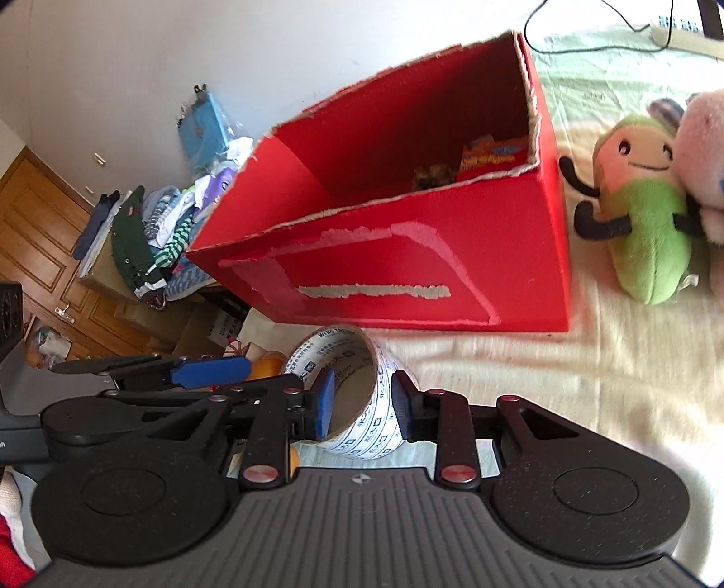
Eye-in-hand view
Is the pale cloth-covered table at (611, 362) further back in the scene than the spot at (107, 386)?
Yep.

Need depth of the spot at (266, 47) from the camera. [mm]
I'd estimate 610 millimetres.

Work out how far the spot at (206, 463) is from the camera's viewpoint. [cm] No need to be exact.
Close to 5 centimetres.

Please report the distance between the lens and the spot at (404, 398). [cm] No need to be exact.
11 centimetres from the camera.

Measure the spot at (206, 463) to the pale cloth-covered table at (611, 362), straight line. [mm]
Just about 208 millimetres.

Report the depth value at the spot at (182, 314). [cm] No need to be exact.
Somewhere near 123 centimetres.

